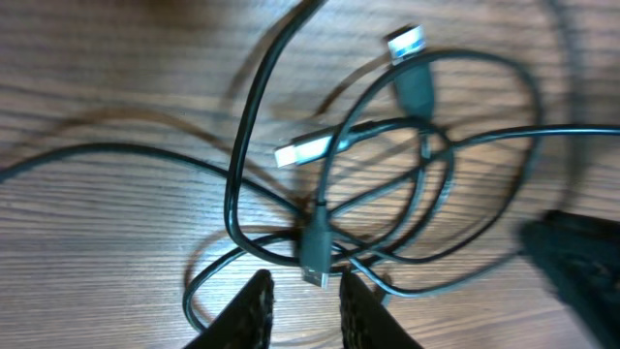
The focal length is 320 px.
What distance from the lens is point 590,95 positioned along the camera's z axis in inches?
6.48

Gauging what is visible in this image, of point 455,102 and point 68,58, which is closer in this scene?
point 68,58

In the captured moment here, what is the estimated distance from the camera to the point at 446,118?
152 mm

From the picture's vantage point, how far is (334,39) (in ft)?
0.396

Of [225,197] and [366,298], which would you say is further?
[225,197]

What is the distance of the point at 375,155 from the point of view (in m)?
0.155

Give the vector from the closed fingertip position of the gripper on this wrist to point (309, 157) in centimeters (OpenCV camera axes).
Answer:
(0.0, -4.2, 5.0)

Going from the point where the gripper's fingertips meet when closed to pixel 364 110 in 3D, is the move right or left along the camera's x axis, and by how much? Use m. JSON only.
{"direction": "right", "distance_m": 0.025}

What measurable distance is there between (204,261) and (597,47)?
0.222 m

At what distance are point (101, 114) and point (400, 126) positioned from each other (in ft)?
0.402

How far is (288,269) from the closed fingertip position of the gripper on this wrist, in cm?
9.4

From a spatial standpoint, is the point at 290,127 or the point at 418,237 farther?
the point at 418,237

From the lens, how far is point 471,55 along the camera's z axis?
13.7cm

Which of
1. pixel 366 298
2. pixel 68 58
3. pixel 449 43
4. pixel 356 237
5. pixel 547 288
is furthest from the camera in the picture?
pixel 547 288

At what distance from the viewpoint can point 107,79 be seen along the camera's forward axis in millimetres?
111

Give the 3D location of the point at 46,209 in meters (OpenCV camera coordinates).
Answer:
(-0.112, 0.015, 0.132)

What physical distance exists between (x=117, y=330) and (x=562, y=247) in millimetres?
240

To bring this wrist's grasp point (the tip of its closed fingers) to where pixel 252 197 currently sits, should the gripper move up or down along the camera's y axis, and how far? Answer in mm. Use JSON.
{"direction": "up", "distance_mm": 23}

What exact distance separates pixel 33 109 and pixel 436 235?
208mm

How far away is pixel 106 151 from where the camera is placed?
0.407 feet

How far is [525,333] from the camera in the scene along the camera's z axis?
1.044 ft

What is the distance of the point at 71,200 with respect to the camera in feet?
0.433

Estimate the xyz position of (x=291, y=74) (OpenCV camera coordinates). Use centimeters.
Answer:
(-0.8, -4.0, 12.4)

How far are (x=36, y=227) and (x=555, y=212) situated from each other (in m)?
0.261

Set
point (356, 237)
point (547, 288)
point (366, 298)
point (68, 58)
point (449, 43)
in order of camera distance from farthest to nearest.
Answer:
point (547, 288)
point (356, 237)
point (449, 43)
point (68, 58)
point (366, 298)

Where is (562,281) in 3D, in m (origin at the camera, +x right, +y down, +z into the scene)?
(0.118, 0.050, 0.146)

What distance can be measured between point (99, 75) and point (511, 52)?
169mm
